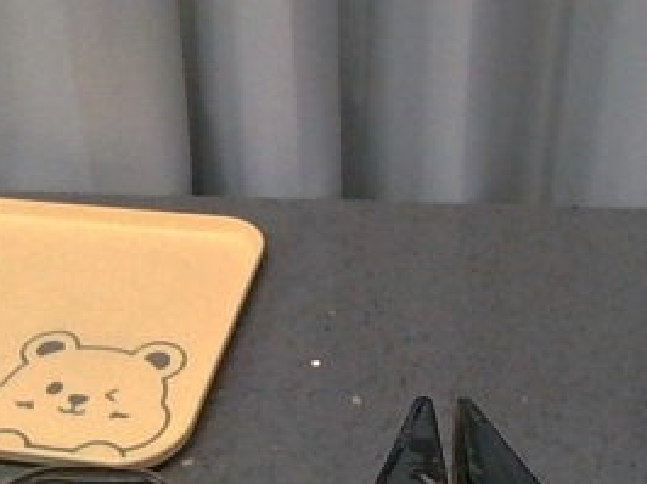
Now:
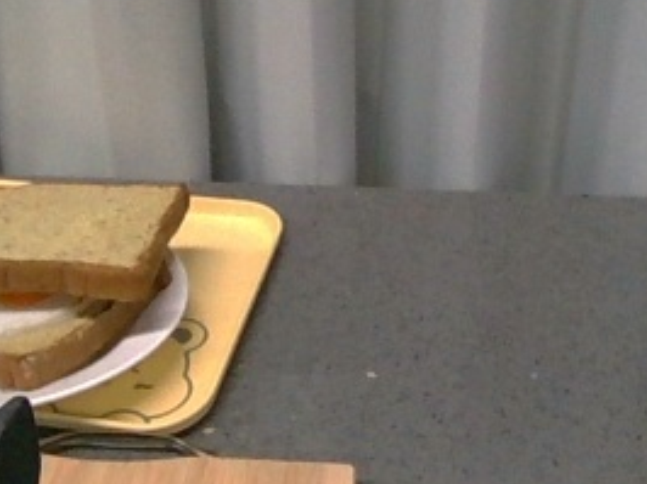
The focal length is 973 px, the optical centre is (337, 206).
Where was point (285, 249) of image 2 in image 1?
[267, 267]
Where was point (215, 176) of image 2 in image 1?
[196, 190]
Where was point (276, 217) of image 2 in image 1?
[257, 233]
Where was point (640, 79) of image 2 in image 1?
[632, 87]
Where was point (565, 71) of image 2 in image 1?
[555, 80]
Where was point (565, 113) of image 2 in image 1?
[555, 122]
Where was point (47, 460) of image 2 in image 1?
out of view
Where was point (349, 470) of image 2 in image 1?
out of view
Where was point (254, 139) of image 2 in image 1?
[236, 151]
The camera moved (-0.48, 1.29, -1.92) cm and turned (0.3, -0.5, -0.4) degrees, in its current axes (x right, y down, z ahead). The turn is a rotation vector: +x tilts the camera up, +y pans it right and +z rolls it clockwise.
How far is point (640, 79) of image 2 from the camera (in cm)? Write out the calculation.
Same point in image 1: (632, 87)
Lens distortion: small
Without the rotation = (632, 87) rotated by (-0.3, 0.5, 0.4) degrees = (642, 94)
Disparity in y = 94 - 79 = 15 px
Pixels from centre = 94 - 206 = -112 px
Depth = (focal length · move down - pixels from centre · move ahead) / disparity = (973 · 1.29 - (-112) · (-1.92)) / 15 = (1255.17 - 215.04) / 15 = 1040.13 / 15 = 69.3 cm
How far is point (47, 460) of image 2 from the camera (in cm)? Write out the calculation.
Same point in image 1: out of view, so can't triangulate
Depth ≈ 46.1 cm
